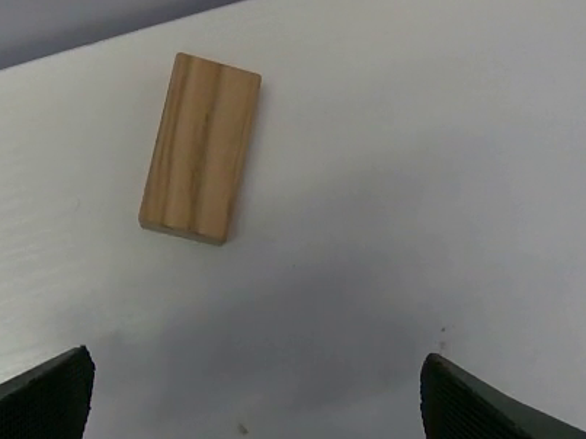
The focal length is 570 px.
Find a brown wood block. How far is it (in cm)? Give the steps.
Pixel: (205, 131)
Endpoints: (181, 234), (221, 64)
Span in the image = sqrt((221 - 181)^2 + (234 - 64)^2) = 175 px
True span ≈ 6.0 cm
Depth = focal length * true span / span in the image = 570 * 6.0 / 175 = 19.5 cm
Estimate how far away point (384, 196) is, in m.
0.216
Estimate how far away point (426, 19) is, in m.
0.224
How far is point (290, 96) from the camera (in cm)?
21.3
